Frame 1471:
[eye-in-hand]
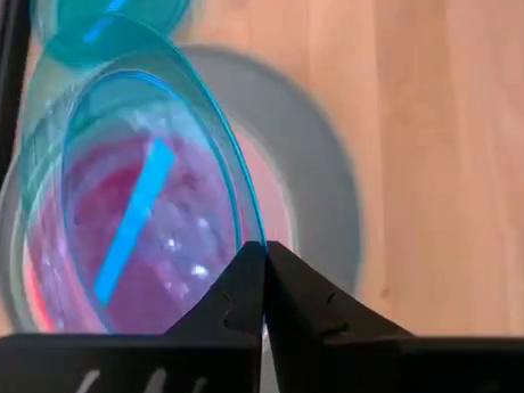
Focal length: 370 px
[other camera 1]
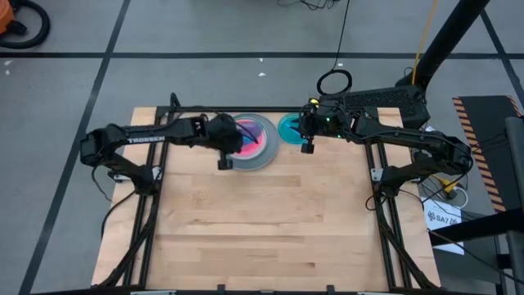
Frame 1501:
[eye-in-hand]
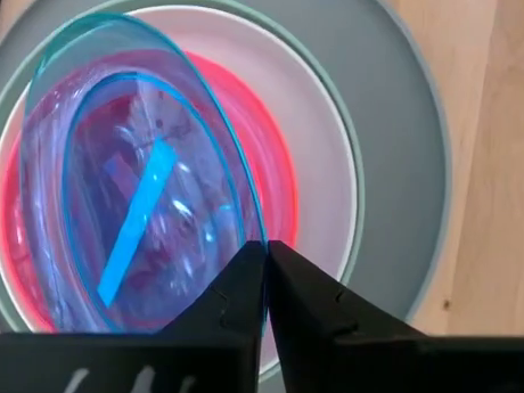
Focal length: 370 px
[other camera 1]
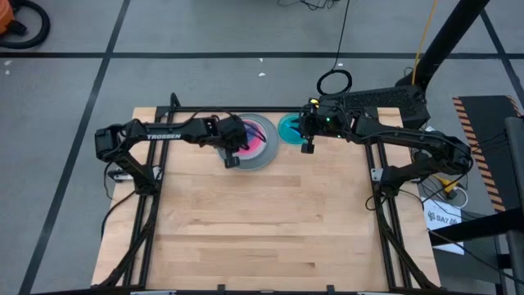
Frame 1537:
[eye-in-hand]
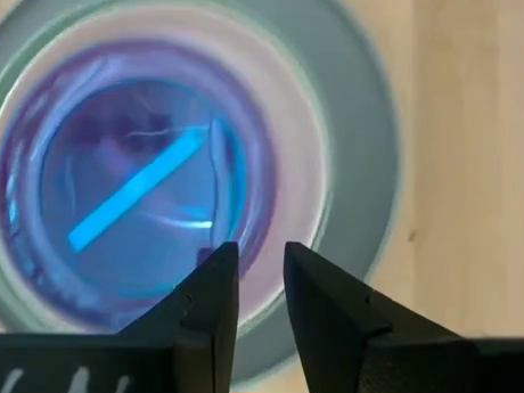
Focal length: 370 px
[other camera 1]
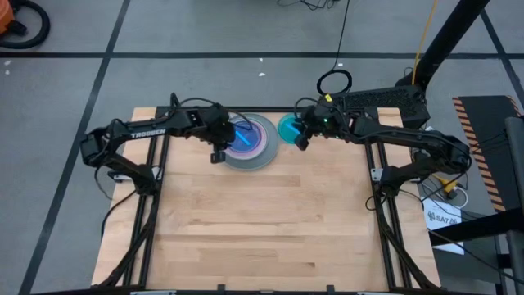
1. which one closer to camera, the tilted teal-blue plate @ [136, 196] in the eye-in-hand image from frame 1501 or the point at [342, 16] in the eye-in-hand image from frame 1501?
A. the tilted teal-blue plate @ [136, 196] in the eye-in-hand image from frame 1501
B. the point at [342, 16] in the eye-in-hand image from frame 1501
A.
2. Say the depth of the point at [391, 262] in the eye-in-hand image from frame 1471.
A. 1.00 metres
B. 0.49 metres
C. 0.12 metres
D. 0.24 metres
D.
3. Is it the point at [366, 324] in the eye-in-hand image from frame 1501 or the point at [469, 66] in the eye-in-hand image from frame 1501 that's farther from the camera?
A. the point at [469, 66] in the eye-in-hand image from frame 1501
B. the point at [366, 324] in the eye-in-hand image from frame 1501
A.
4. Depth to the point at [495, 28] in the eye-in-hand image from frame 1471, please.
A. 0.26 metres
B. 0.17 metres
A.
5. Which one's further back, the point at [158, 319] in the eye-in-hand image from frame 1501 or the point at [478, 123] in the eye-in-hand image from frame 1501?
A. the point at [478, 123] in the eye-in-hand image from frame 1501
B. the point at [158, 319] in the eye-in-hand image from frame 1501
A.
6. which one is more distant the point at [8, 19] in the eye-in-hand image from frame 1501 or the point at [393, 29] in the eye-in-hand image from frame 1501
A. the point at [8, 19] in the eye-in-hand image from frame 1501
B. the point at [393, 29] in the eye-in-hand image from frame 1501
A.
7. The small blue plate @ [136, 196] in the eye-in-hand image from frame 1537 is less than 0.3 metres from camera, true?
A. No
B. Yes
B.
